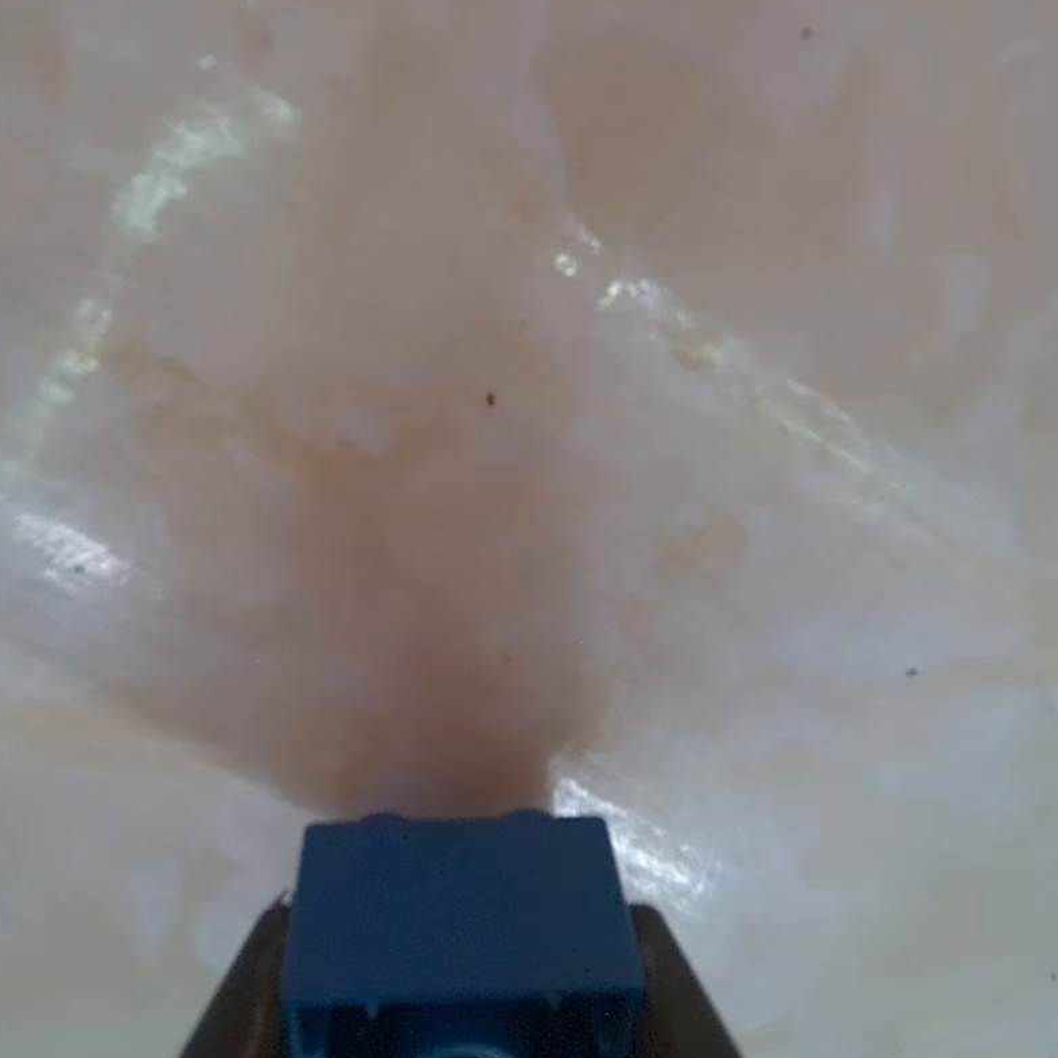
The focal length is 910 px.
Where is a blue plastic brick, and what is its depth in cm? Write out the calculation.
Pixel: (462, 991)
Edge pixels: (287, 1030), (636, 1015)
Span in pixels = sqrt((636 - 287)**2 + (1030 - 1015)**2) = 349 px
Actual span ~ 3.0 cm
Distance from the camera = focal length * actual span / span in pixels = 910 * 3.0 / 349 = 7.8 cm
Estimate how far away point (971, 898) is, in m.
0.122
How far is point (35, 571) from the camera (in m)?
0.098
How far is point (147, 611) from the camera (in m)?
0.100
